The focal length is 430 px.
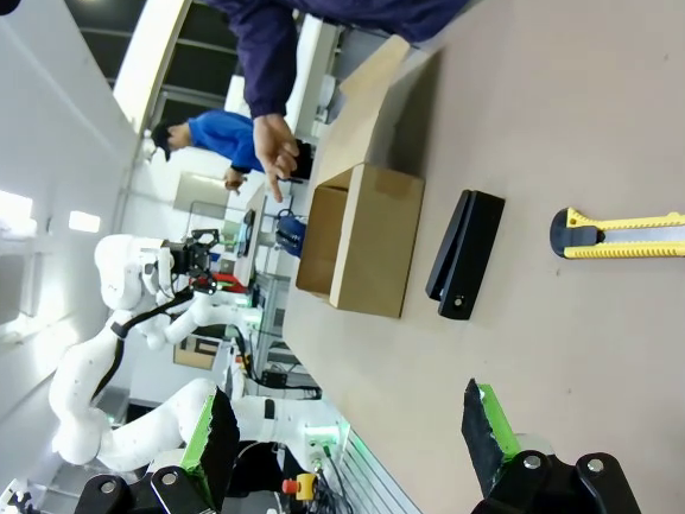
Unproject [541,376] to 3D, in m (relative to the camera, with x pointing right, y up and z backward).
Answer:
(0.151, -0.090, -0.295)

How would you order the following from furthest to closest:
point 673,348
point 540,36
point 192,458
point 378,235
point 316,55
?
point 316,55 → point 378,235 → point 540,36 → point 673,348 → point 192,458

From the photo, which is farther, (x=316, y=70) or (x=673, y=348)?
(x=316, y=70)

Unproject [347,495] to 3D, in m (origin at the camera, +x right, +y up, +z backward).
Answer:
(0.011, -0.541, -0.879)

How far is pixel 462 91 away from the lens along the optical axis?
0.486 m

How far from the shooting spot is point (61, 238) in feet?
11.357

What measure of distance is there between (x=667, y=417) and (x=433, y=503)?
267mm

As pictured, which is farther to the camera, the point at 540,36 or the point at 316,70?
the point at 316,70

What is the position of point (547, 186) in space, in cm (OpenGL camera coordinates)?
(17.0, 5.9, -32.7)

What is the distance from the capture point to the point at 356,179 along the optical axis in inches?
20.67

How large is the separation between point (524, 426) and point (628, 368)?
10.4 cm

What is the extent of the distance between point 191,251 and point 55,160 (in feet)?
9.923

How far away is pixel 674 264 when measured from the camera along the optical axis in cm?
20.4

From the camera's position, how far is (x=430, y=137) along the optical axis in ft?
1.819

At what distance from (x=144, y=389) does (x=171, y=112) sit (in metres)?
4.068

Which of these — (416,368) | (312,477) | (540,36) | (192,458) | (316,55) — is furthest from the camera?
(316,55)

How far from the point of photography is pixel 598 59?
278 mm

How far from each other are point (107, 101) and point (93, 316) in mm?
2675

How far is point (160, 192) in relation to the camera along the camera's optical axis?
19.154 feet

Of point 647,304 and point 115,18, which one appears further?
point 115,18

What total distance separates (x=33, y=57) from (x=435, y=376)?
315.4 centimetres

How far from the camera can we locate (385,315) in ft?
1.751

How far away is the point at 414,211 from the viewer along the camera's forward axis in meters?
0.539
